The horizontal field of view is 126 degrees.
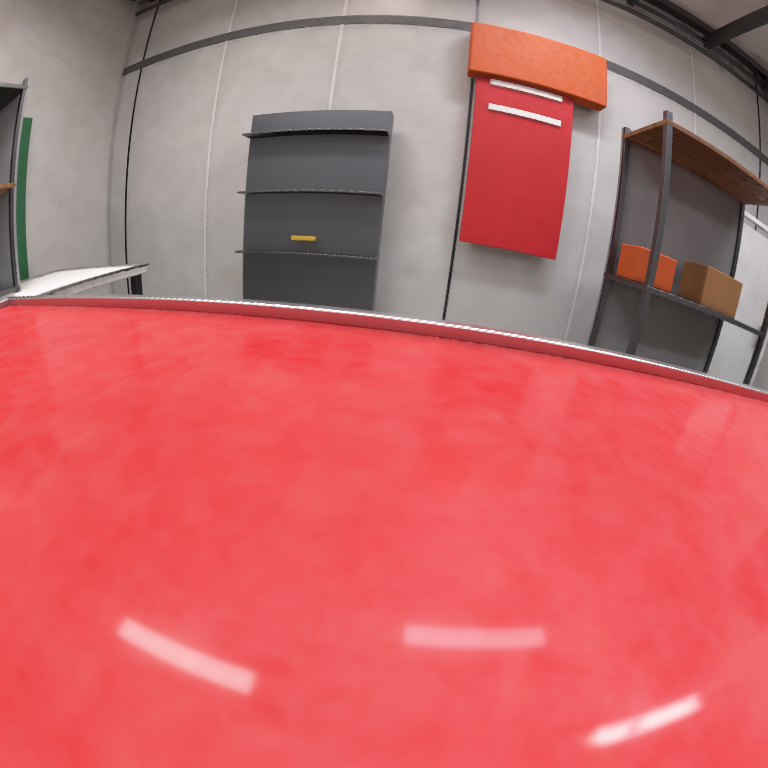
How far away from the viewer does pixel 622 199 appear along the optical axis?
1.407 meters

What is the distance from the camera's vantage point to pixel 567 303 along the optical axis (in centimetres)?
255.3

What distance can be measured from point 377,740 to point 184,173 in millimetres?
3546

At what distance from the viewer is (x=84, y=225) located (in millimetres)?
2291

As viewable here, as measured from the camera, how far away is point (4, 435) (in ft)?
0.673

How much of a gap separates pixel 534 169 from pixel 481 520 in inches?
105.00

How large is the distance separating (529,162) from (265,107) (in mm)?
2123

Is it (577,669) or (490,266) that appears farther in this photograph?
(490,266)

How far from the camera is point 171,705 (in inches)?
3.41

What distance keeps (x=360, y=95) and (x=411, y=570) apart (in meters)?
2.975

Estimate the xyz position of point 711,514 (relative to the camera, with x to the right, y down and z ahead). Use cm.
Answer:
(31.6, 12.6, 21.5)

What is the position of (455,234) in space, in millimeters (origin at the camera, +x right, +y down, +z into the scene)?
(541, -1130, 2445)

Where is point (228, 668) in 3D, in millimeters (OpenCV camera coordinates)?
(-72, 132, 113)

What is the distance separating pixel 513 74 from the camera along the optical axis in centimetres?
169.6

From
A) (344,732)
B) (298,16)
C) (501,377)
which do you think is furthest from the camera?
(298,16)

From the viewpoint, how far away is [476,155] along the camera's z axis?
2068mm

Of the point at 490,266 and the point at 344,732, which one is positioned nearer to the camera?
the point at 344,732

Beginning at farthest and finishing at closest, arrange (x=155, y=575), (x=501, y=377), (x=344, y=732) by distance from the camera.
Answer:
(x=501, y=377) > (x=155, y=575) > (x=344, y=732)

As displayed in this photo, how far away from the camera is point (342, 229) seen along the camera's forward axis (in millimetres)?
2294

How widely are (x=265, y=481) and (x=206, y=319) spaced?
461 millimetres

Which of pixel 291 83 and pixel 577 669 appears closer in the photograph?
pixel 577 669

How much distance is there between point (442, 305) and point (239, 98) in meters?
2.525

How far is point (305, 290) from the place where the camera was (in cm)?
251.0
